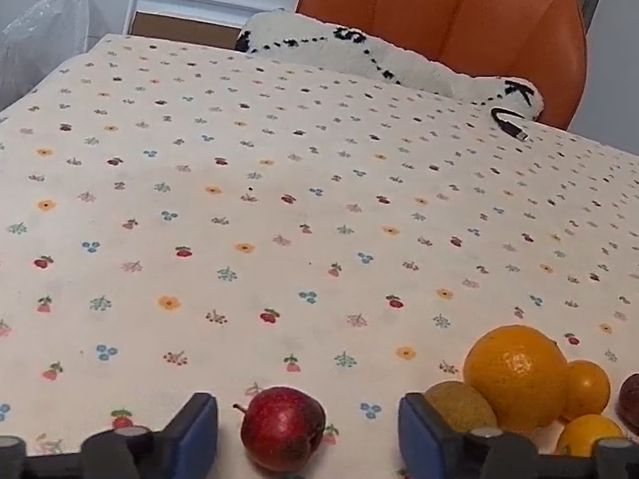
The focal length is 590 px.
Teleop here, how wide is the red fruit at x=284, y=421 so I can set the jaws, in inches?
About 0.9 inches across.
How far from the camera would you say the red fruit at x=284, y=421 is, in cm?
The depth is 15.4 centimeters.
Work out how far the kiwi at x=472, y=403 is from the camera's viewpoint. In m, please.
It's roughly 0.172 meters from the lens.
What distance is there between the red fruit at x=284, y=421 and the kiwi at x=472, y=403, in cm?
I get 5.9 centimeters.
